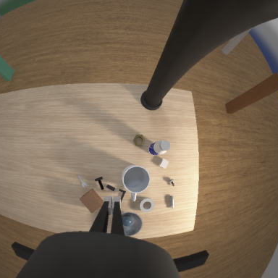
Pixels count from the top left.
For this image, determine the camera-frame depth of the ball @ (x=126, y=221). 40.7 cm.
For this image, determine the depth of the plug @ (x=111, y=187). 45.3 cm.
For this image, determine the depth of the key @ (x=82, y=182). 44.2 cm.
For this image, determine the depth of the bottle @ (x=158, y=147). 40.2 cm.
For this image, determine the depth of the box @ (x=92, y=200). 39.3 cm.
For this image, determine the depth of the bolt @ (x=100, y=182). 44.1 cm.
